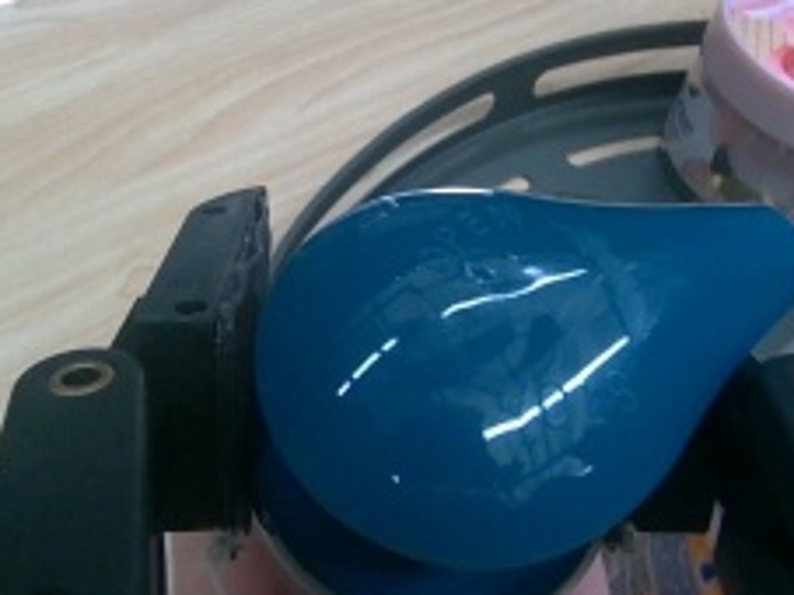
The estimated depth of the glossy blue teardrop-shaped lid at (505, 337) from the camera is 7 centimetres.
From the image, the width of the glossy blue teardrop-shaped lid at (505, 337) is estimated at 5 centimetres.
